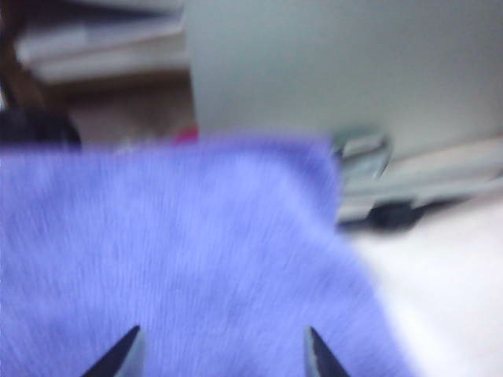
The off-center distance of the rag at (181,251) from the gripper centerline is 1.9 cm to the left.
Along where the gripper points, the separation between its tips and the rag at (181,251) is 3.8 cm.
